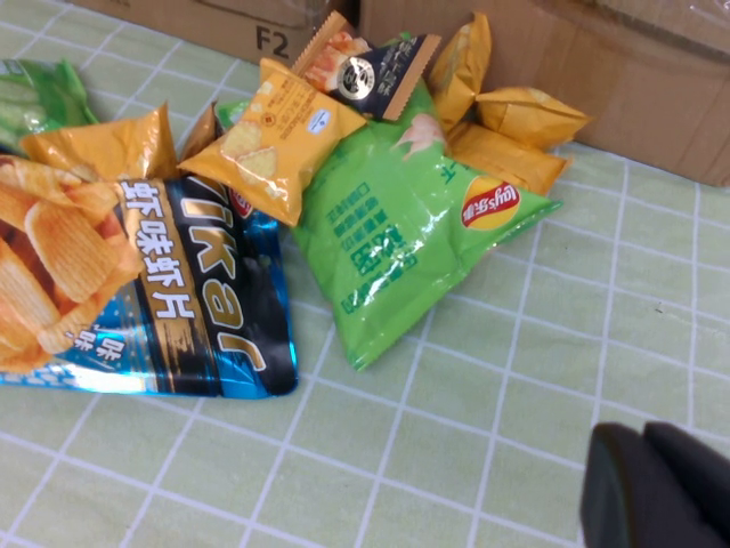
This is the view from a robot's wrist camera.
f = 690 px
(1) Find the distance between point (388,104) and the camera. (in metres)
Solution: 0.373 m
(2) Is distance camera to point (284,481) smaller than 0.75 m? Answer yes or no.
Solution: yes
(3) Looking at this photo, is point (634,492) or point (326,530) farther from where the picture was taken?
Solution: point (326,530)
(4) Which of point (39,34) or point (595,394) is the shorter distance from the camera?
Solution: point (595,394)
(5) Point (618,332) is less than 0.17 m from camera, true? Answer yes or no.
Solution: no
